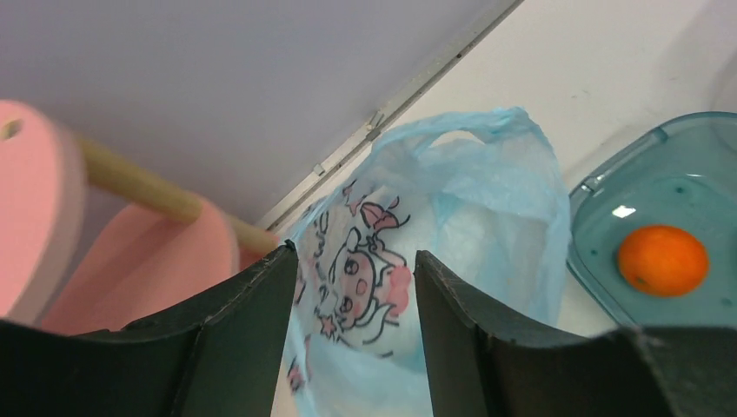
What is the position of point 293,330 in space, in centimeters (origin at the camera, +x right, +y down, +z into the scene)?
(-5.9, 9.4, 30.2)

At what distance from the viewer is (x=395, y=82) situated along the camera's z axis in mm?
586

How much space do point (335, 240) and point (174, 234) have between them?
0.545ft

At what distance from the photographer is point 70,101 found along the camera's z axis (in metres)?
0.31

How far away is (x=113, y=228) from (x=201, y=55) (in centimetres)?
20.6

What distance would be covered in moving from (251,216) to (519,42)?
48.7 centimetres

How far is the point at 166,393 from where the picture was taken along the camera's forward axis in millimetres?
58

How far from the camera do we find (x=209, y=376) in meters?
0.07

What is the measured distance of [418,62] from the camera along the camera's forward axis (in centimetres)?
58.6

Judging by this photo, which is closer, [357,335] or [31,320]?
[31,320]

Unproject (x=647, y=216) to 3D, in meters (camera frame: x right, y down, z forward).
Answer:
(0.341, 0.004, 0.450)

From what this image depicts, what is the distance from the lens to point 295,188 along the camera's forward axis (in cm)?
59.5

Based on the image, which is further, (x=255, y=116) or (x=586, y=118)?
(x=586, y=118)

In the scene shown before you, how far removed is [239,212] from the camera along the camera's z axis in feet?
1.81

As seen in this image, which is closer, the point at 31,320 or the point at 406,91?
the point at 31,320

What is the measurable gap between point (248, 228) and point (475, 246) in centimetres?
29.3

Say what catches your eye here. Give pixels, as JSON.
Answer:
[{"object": "bag", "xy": [487, 218]}]

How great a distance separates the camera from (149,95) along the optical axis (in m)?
0.35
